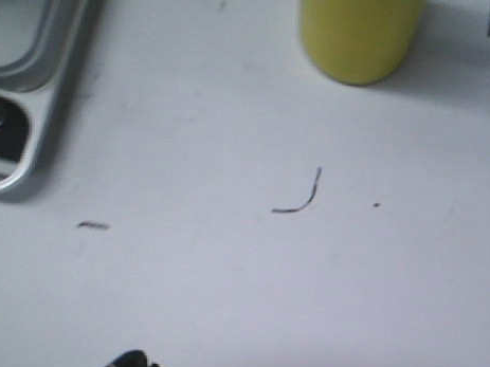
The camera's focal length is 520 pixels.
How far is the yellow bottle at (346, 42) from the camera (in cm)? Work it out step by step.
Real span ≈ 5.8 cm
Opposite edges: (303, 42), (410, 42)
Apparent span = 410 − 303 = 107 px
Distance = focal length × real span / apparent span = 520 × 5.8 / 107 = 28.2 cm
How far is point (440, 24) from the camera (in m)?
0.313
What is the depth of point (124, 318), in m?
0.263
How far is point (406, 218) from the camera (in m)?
0.285
